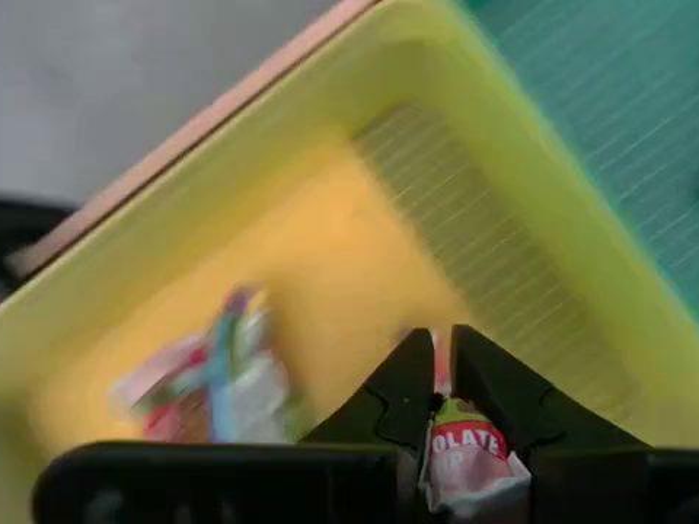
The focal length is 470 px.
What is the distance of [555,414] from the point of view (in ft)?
0.207

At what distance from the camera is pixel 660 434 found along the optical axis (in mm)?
184

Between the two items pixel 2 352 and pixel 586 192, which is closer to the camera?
pixel 586 192

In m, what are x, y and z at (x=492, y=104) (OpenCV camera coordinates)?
(0.047, -0.051, 0.150)

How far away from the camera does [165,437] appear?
193 mm

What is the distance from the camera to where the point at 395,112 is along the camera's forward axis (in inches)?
7.87

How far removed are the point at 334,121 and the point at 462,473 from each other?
0.493 feet

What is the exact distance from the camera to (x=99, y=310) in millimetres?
208

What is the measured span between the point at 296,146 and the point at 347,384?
4.08 inches

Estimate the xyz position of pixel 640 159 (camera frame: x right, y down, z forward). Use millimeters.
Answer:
(123, -44, 191)

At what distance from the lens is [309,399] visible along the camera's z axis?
0.210 m

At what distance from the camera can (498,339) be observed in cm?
19.8

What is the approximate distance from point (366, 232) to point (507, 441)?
14.9 cm

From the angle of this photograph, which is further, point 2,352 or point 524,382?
point 2,352

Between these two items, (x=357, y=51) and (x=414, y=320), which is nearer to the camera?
(x=357, y=51)

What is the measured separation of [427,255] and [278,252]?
0.215 feet

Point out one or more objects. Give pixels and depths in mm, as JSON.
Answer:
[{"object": "red-wrapped bar", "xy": [468, 451], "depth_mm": 66}]

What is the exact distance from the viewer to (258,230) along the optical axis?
0.213 metres
